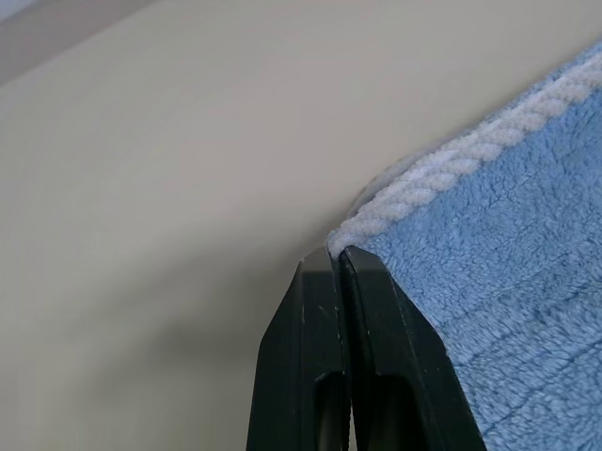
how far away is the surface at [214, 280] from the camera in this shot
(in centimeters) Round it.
16 centimeters

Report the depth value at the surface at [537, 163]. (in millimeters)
109 millimeters

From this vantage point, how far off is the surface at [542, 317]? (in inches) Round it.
4 inches

